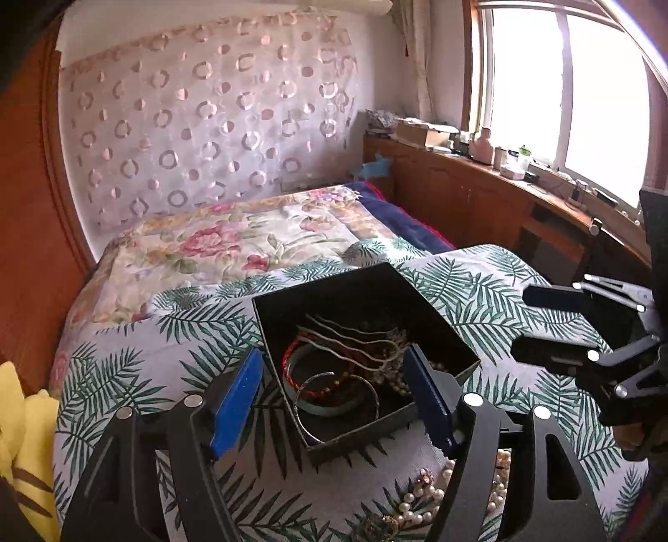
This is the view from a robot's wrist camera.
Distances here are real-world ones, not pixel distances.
direct distance point 382,401–point 417,389 - 0.104 meters
distance between point 395,419 and point 142,137 - 2.076 meters
nearer of point 142,137 and point 279,167 - point 142,137
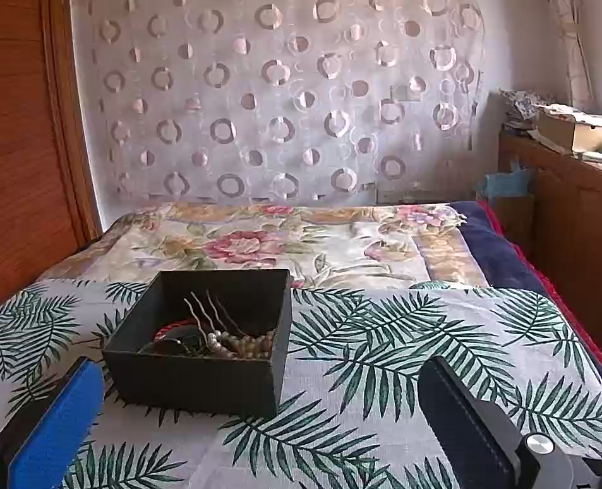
direct distance point 127,96–point 132,119 - 0.140 meters
distance between point 174,2 and point 547,382 - 2.323 meters
nearer of point 127,96 and point 471,450 - point 471,450
